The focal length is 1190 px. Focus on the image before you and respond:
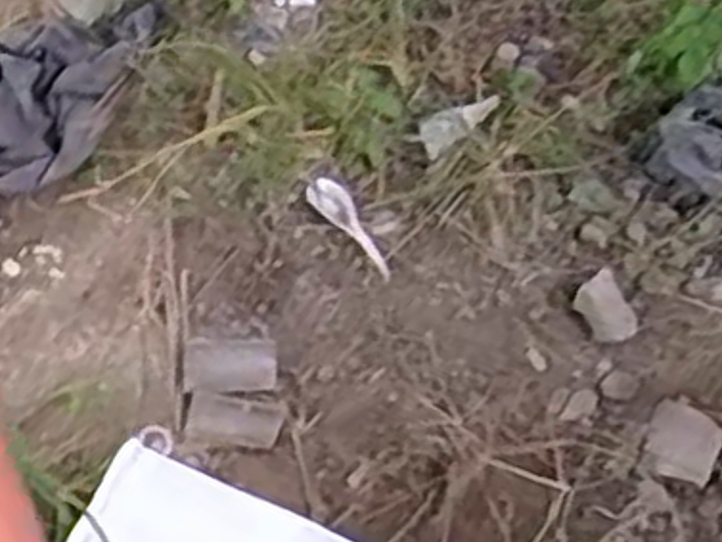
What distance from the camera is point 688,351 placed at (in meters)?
0.998

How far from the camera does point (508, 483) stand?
0.905 metres

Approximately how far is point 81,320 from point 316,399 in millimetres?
205

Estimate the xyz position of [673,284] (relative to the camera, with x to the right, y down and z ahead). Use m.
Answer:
(0.265, 0.012, 1.030)

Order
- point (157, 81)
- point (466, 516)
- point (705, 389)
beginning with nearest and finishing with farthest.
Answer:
point (466, 516) → point (705, 389) → point (157, 81)

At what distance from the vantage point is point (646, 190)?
1.063 metres

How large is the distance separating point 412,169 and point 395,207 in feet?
0.152

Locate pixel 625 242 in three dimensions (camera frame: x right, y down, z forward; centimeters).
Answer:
(22.7, -2.5, 104.3)

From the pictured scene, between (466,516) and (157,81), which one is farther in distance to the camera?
(157,81)

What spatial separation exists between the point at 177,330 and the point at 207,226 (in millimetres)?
104

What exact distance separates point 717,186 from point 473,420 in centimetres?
30.9

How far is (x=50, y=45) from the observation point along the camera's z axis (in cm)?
105.3

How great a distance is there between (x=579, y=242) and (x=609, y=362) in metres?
0.120

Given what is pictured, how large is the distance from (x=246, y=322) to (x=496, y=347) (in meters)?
0.208

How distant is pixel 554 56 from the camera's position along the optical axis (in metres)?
1.145

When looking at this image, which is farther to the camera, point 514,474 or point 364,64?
point 364,64

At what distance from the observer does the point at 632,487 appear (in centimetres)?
91.0

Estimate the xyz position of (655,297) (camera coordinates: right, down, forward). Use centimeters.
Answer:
(24.7, 2.3, 101.5)

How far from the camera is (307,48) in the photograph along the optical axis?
1144 mm

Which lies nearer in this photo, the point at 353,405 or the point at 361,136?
the point at 353,405

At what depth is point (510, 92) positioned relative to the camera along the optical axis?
112.6 cm

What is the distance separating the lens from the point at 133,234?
102.3 cm

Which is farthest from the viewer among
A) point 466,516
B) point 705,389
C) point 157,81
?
point 157,81
